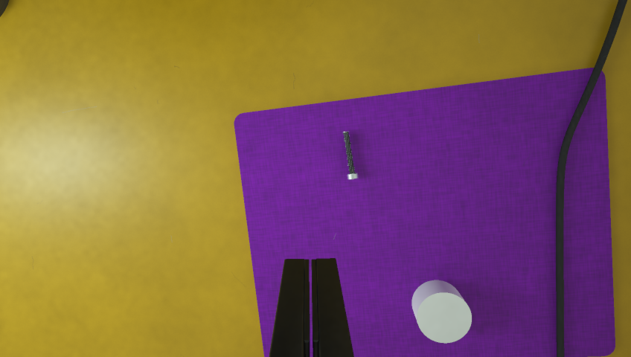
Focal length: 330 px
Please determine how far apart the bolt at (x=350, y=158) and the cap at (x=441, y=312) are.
approx. 14.3 centimetres
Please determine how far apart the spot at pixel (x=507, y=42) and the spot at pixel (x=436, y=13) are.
approx. 6.1 centimetres
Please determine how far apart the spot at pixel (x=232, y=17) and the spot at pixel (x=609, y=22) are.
approx. 30.1 centimetres
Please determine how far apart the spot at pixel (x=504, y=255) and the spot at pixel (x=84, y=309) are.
approx. 40.3 centimetres
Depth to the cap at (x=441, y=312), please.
approx. 26.4 centimetres
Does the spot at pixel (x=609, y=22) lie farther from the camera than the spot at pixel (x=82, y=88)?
no
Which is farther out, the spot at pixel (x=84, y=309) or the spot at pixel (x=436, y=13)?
the spot at pixel (x=84, y=309)
